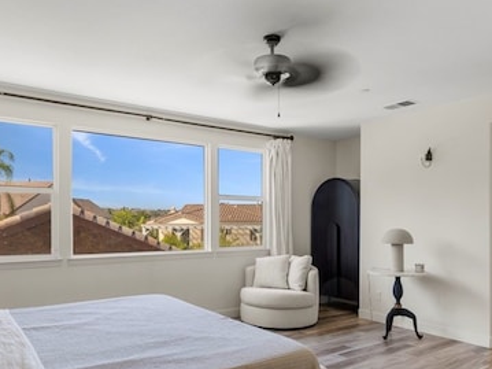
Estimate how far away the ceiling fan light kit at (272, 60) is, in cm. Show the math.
Edges: (272, 32), (272, 86)
True size ≈ 35.9 cm
Apparent size = 86 - 32 = 54 px
Focal length ≈ 410 px
Depth = focal length · true size / apparent size = 410 · 35.9 / 54 = 272.6 cm
